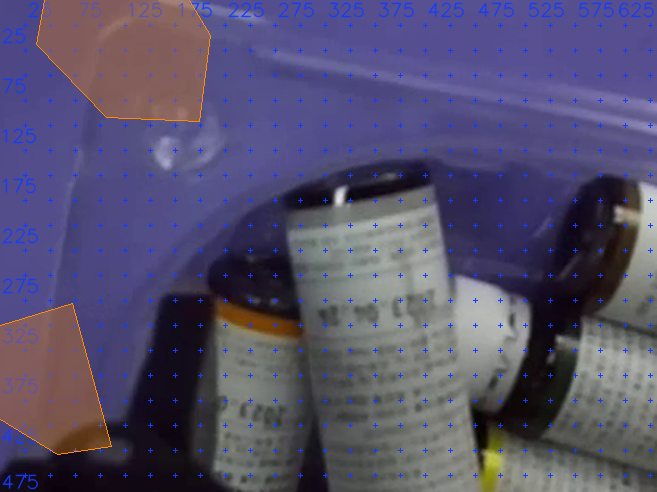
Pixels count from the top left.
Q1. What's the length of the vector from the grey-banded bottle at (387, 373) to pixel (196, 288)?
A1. 3.9 cm

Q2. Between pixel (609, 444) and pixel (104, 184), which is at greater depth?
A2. pixel (609, 444)

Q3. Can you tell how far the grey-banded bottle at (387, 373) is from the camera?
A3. 17.0 cm

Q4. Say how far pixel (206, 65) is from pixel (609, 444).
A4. 9.7 cm

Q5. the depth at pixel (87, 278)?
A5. 15.2 cm

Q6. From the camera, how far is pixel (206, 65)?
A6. 14.0 cm

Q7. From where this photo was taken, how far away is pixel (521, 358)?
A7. 19.1 cm

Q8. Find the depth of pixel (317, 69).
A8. 13.9 cm

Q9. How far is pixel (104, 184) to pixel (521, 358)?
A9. 7.8 cm

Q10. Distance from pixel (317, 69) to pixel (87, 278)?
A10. 4.1 cm

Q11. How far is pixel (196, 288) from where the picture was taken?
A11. 19.2 cm

